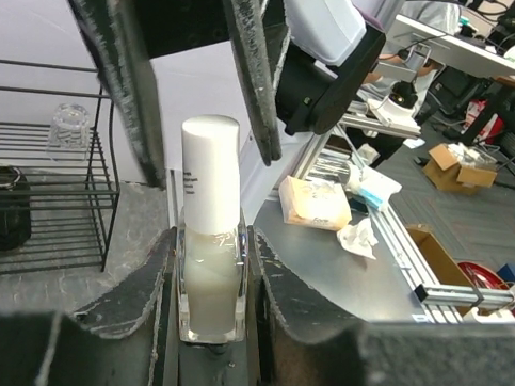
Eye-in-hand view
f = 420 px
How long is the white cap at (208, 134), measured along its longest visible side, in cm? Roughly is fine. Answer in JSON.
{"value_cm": 3}
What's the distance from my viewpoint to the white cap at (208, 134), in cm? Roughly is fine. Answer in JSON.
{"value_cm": 11}
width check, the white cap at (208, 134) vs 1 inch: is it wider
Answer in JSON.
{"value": false}
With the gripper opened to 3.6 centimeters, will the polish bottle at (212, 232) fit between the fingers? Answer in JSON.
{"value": true}
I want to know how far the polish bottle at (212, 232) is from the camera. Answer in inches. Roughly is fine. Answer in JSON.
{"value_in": 5}
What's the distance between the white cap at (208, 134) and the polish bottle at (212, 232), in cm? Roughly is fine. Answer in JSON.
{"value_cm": 3}
